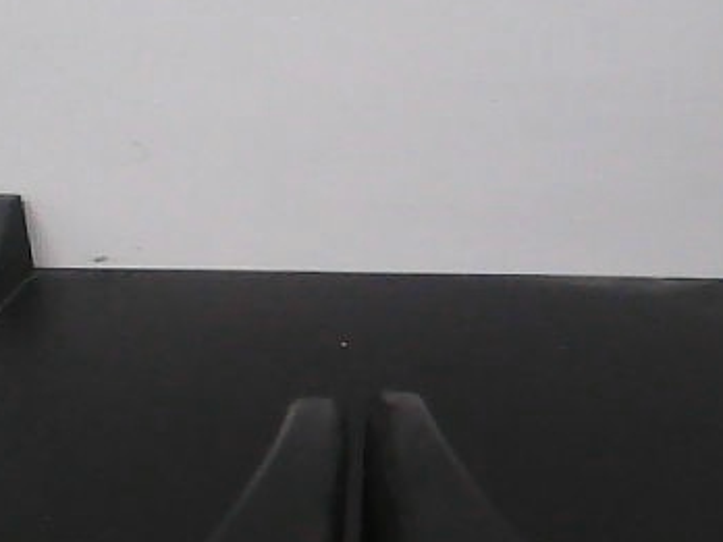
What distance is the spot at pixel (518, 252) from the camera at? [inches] Approximately 34.6 inches.
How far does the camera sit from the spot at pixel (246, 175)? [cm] Estimated at 86.1 centimeters.
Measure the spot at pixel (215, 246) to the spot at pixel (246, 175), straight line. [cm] ~7.3 centimeters
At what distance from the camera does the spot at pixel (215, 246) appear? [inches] Depth: 35.1 inches.
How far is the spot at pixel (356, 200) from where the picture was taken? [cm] Close to 86.5 centimeters.
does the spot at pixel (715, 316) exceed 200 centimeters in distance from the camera nope
